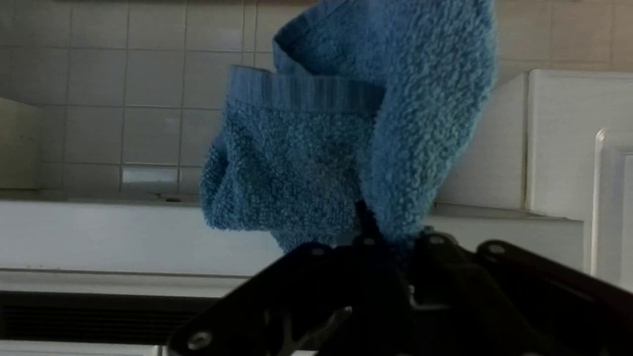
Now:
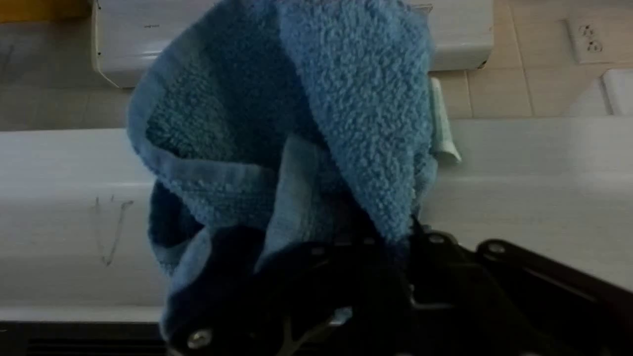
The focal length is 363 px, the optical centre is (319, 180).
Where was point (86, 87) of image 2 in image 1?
out of view
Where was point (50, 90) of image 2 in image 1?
out of view
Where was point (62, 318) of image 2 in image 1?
[25, 289]
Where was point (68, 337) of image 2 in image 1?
[34, 304]
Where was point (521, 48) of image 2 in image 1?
out of view
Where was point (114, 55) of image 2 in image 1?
out of view
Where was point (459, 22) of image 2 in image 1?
out of view
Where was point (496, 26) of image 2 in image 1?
out of view
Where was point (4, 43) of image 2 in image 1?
out of view
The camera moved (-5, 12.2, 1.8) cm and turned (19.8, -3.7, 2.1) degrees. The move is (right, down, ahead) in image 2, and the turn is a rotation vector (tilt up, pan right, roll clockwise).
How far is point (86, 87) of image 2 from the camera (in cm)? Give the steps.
In image 1: out of view, so can't triangulate
Depth: about 78.5 cm
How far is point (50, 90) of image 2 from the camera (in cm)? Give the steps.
In image 1: out of view, so can't triangulate
Depth: about 79.2 cm
